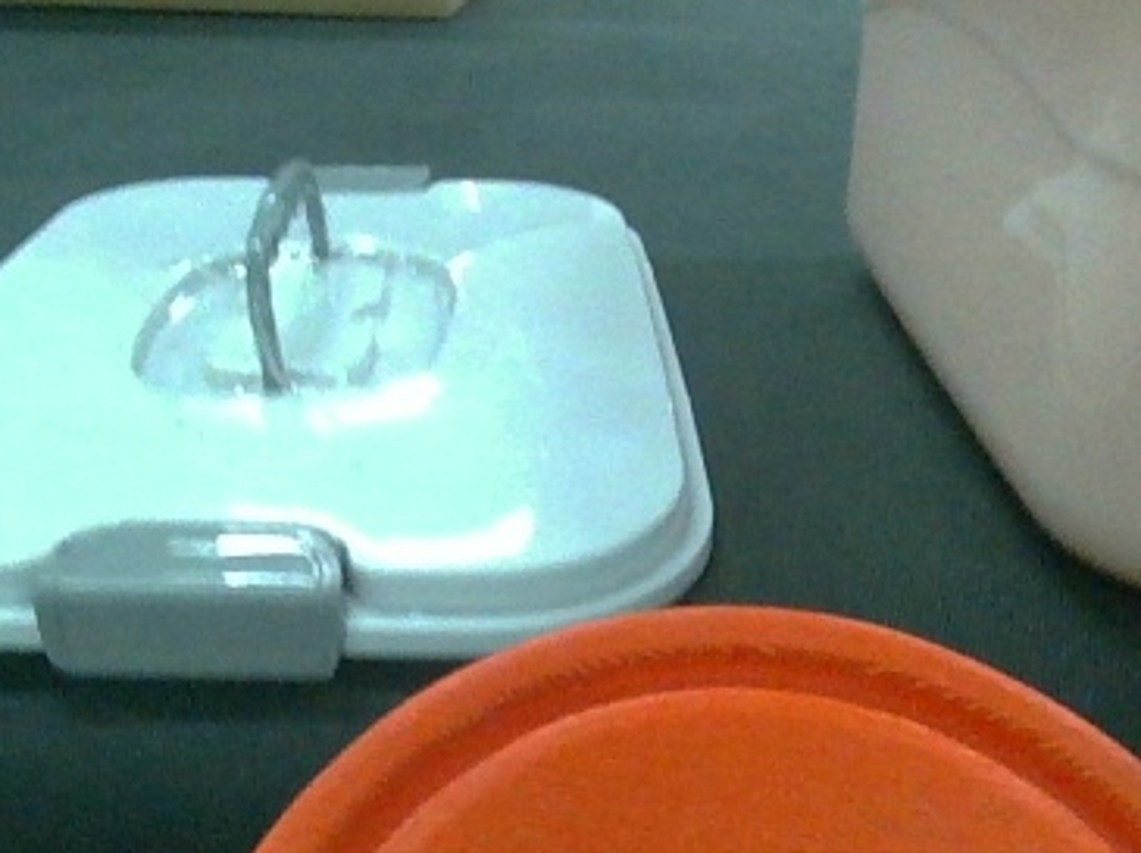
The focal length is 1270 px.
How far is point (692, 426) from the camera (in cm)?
37.1
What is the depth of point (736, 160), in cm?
69.9
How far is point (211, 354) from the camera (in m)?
0.40
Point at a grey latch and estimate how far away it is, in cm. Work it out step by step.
Location: (132, 601)
Edge pixels: (35, 597), (341, 603)
Span in pixels = sqrt((341 - 35)^2 + (603 - 597)^2) = 306 px
Physical span ≈ 6.8 cm
Distance = focal length * physical span / span in pixels = 1270 * 6.8 / 306 = 28.2 cm
